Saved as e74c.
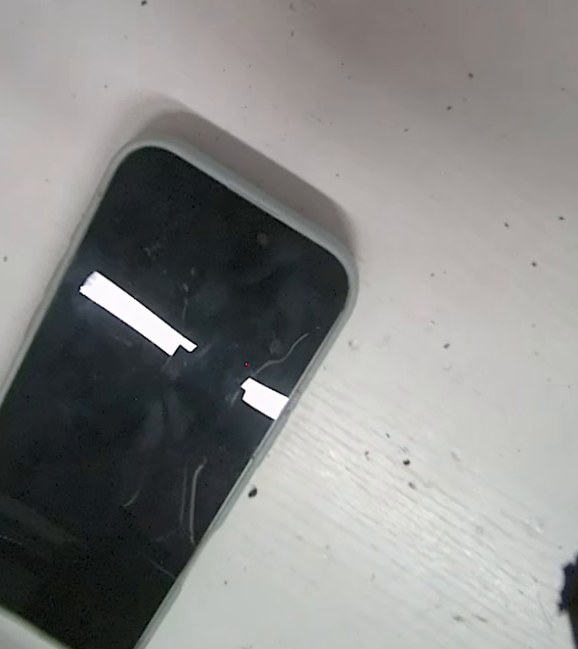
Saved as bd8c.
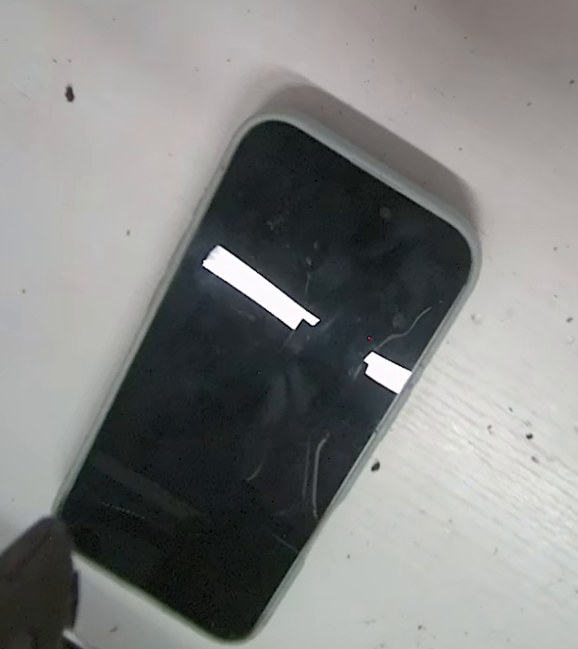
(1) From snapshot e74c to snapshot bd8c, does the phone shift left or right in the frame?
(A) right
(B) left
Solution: A
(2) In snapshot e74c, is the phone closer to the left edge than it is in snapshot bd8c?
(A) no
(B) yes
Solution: B
